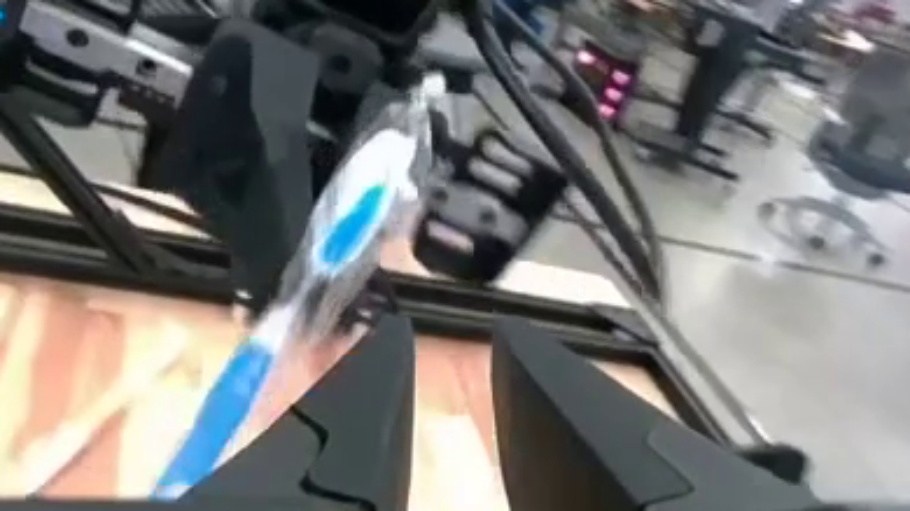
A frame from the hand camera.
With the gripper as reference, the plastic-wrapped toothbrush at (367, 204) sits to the left.
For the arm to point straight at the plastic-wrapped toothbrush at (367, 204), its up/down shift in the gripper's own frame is 4 millimeters up.
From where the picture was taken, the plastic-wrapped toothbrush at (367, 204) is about 154 millimeters away.
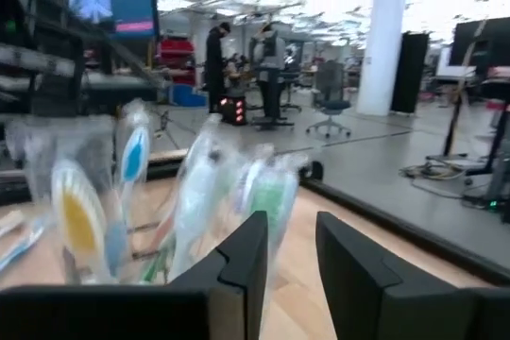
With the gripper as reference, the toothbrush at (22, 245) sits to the left.
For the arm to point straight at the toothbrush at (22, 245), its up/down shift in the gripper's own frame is 161 millimeters down.
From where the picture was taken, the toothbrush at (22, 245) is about 373 millimeters away.
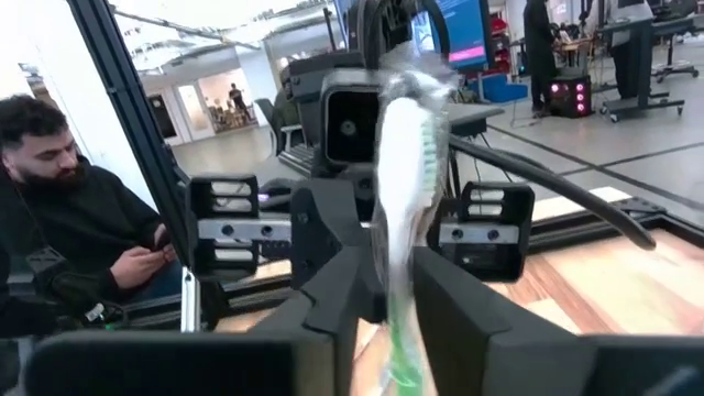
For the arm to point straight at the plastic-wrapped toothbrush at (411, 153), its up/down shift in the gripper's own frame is 32 millimeters up.
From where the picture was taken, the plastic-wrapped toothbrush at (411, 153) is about 102 millimeters away.
